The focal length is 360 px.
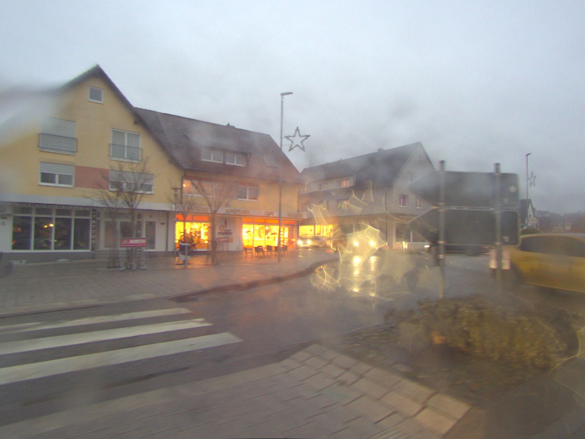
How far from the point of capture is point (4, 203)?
20433 mm

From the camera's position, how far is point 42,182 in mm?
21964

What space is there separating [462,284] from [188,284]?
288 inches

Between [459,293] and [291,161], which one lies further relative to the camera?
[291,161]

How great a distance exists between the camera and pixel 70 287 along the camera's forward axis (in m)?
8.38

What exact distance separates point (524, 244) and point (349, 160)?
4362 cm

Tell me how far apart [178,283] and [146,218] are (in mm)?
18698

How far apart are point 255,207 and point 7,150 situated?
17.3 meters

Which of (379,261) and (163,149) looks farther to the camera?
(163,149)

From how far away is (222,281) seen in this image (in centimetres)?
925

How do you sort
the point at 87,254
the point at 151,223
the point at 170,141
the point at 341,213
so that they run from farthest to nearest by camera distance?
the point at 341,213 > the point at 170,141 > the point at 151,223 > the point at 87,254

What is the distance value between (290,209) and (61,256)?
62.4 ft

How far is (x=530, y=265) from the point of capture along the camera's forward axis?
904 centimetres

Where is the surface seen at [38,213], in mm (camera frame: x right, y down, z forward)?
(-16002, -353, 21817)

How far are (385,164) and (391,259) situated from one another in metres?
28.2

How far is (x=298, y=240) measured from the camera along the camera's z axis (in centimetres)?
3998

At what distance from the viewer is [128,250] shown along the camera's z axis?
13.9m

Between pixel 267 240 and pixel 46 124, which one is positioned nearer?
pixel 46 124

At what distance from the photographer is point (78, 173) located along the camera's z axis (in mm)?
23251

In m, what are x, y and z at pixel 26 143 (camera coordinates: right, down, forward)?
(-16.50, -4.54, 21.52)

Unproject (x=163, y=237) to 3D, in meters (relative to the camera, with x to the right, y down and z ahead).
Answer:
(-9.74, 1.29, 26.62)

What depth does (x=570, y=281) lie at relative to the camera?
26.9 ft

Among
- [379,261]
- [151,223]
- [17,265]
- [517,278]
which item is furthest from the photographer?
[151,223]
